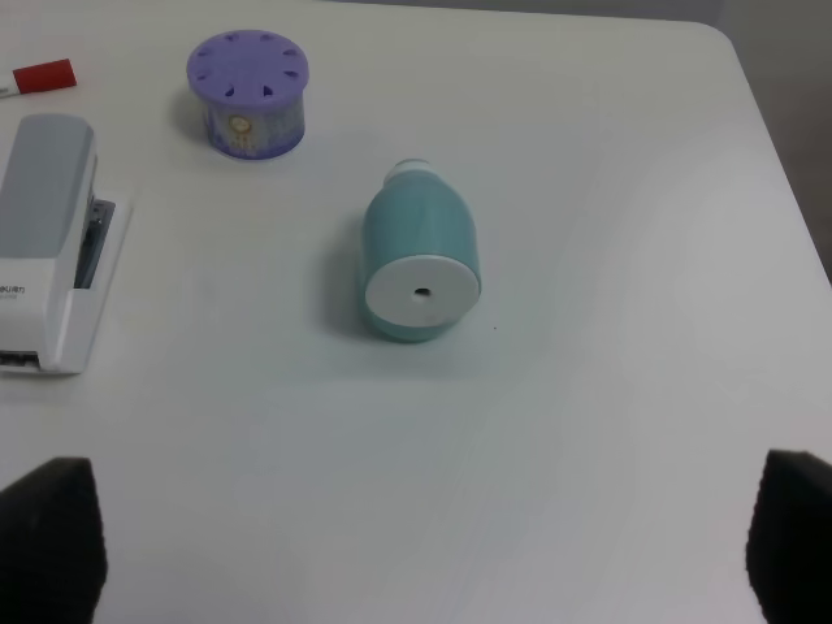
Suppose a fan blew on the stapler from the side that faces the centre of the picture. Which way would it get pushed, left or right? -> Left.
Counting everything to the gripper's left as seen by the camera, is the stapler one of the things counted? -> Yes.
